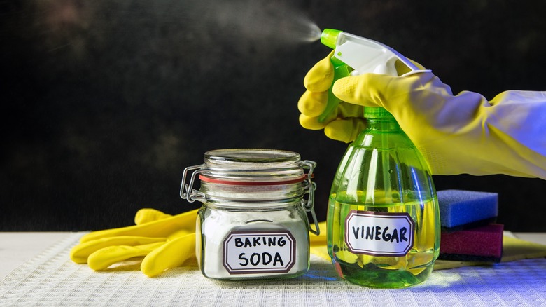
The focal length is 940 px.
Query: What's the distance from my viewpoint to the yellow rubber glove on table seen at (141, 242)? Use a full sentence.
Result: The range from the camera to the yellow rubber glove on table seen at (141, 242) is 94.4 centimetres.
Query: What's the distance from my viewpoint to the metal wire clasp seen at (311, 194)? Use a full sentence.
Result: The range from the camera to the metal wire clasp seen at (311, 194) is 87.5 centimetres.
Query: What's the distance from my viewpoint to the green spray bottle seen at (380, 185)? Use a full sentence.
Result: The range from the camera to the green spray bottle seen at (380, 185) is 82.4 centimetres.
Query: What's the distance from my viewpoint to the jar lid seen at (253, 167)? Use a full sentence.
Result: The range from the camera to the jar lid seen at (253, 167) is 83.6 centimetres.
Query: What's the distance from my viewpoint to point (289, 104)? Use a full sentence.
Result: The range from the camera to point (289, 104) is 108.6 centimetres.
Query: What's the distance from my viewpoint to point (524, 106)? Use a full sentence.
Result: The range from the camera to point (524, 106) is 80.2 centimetres.
